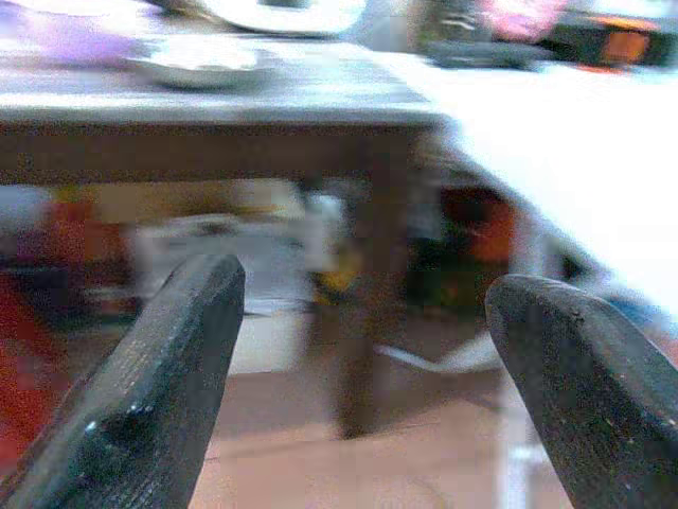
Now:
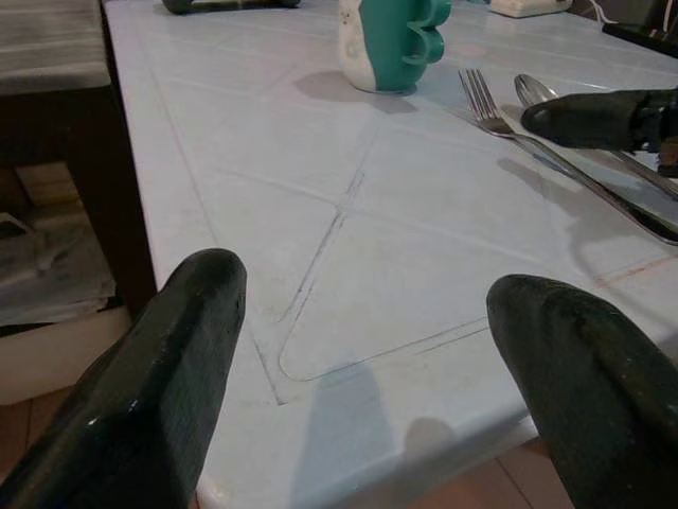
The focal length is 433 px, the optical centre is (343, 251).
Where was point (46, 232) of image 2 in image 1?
[244, 236]
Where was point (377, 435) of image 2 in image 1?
out of view
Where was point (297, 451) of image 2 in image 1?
out of view
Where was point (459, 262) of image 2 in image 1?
out of view
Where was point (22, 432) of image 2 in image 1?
hidden
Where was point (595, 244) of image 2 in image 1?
out of view
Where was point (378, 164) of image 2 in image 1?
out of view
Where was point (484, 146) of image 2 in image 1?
out of view
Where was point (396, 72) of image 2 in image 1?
out of view
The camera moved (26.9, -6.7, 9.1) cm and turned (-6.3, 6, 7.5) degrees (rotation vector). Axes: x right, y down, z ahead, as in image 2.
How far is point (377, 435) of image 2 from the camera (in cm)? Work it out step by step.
Match in image 1: out of view, so can't triangulate
Depth by eye ≈ 13.2 cm
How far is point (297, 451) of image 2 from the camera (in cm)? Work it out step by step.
Match in image 1: out of view, so can't triangulate
Depth by eye ≈ 12.7 cm
